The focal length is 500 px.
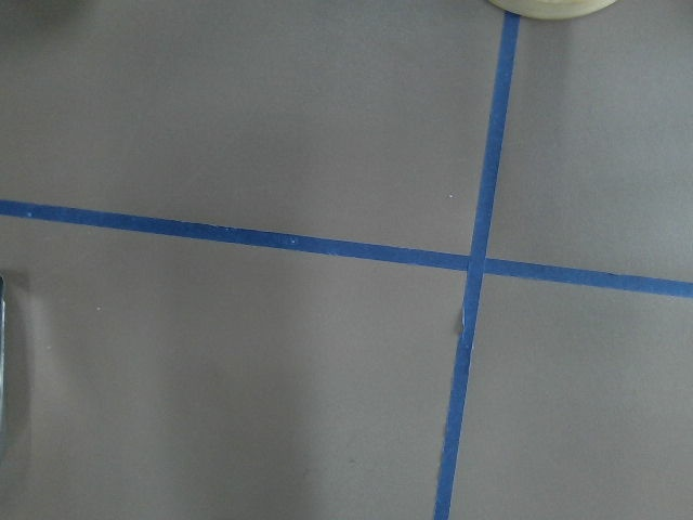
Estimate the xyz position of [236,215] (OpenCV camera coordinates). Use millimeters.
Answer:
(-71, -28, 321)

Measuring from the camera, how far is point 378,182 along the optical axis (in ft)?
1.048

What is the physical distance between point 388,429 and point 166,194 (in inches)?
8.24

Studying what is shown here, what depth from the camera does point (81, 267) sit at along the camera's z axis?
1.058 ft

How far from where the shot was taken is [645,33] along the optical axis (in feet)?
1.029

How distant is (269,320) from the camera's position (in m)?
0.325

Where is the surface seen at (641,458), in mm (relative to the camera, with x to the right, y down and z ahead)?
(194, 132, 330)

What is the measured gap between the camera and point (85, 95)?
316 mm

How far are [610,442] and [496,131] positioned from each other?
217mm

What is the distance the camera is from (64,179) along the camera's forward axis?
319 millimetres

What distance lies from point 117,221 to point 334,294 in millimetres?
146

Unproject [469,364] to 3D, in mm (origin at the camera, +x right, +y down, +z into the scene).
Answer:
(79, 69, 326)

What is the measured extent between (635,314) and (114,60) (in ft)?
1.215

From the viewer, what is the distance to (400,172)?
1.046ft

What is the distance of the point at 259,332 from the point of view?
0.325m

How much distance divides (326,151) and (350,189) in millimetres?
28

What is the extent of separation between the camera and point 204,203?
32.0cm

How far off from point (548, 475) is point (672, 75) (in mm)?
269
